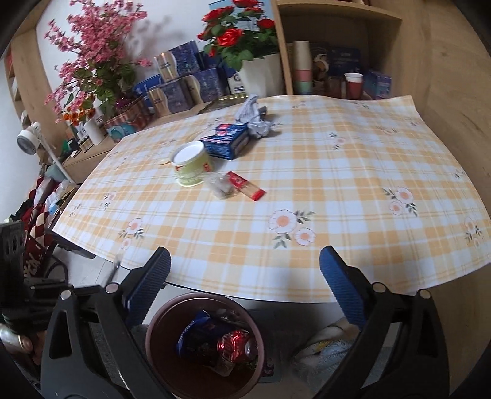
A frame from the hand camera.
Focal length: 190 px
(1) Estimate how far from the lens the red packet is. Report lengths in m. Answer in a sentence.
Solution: The red packet sits about 0.314 metres away.
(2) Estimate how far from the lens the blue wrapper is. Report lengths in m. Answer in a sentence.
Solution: The blue wrapper sits about 0.366 metres away.
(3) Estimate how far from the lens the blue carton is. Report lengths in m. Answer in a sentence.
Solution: The blue carton sits about 0.363 metres away.
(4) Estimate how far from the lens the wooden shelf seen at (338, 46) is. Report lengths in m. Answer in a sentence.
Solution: The wooden shelf sits about 0.550 metres away.
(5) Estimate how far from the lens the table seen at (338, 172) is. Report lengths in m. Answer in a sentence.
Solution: The table sits about 0.297 metres away.
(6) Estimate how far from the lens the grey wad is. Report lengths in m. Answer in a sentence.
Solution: The grey wad sits about 0.418 metres away.
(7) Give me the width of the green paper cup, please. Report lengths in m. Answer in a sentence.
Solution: My estimate is 0.072 metres.
